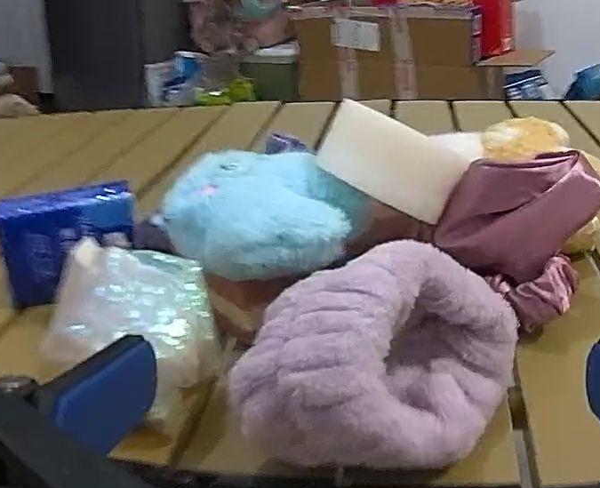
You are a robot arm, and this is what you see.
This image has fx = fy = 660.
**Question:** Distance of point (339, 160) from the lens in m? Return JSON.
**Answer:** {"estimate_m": 0.267}

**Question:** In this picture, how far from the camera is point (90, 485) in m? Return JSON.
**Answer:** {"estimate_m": 0.068}

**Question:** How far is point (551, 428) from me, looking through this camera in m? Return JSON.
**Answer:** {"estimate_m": 0.218}

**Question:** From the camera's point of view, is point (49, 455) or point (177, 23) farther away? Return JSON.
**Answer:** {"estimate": "point (177, 23)"}

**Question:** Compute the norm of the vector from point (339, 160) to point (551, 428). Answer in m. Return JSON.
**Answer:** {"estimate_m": 0.134}

